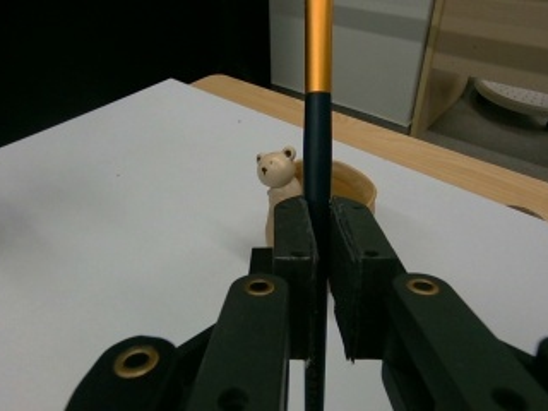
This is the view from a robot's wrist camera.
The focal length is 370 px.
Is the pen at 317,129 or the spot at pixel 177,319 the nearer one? pen at 317,129
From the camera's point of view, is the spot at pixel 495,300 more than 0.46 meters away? No
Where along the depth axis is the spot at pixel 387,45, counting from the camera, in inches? 54.7
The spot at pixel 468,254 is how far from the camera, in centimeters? 31.0
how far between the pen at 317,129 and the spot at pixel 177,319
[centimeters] 22.7
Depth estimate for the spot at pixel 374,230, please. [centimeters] 8.6
